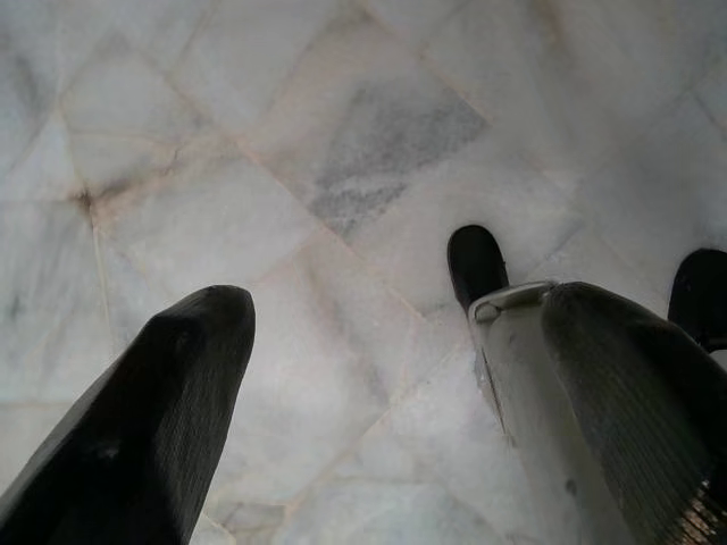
> What's the distance from my viewpoint to the point at (460,383)?
A: 65.1 cm
B: 109.6 cm
A
> Which is farther from the spot the photo was taken from, the point at (130,186) or the point at (693,243)?
A: the point at (693,243)
B: the point at (130,186)
B
> How far back from the lens is the point at (649,131)?
A: 127.1 cm
B: 58.9 cm
B
> Tell me the distance from the viewpoint to the point at (501,190).
A: 61.9 cm
B: 31.1 cm
C: 7.9 cm
D: 15.6 cm
A
